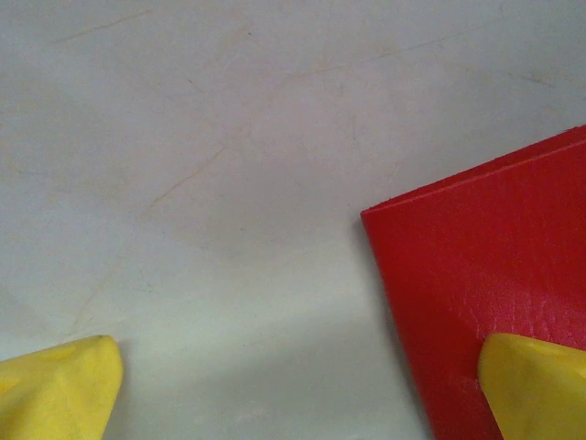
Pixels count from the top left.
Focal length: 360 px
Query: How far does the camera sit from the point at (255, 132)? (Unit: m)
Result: The camera is 0.098 metres from the point at (255, 132).
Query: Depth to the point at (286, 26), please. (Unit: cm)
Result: It's about 9.7 centimetres away.
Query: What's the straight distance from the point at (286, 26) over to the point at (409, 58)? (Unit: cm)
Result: approx 3.5 centimetres
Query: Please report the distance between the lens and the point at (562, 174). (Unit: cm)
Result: Approximately 9.6 centimetres.
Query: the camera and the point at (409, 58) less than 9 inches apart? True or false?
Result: True
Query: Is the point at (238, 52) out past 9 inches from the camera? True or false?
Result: False
